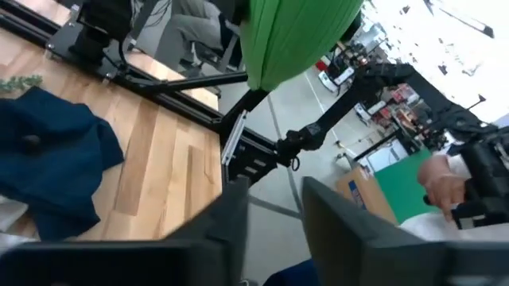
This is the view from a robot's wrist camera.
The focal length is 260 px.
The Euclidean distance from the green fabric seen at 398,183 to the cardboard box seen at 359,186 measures 45 cm.
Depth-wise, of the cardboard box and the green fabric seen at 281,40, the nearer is the green fabric.
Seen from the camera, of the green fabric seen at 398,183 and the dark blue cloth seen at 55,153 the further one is the green fabric.
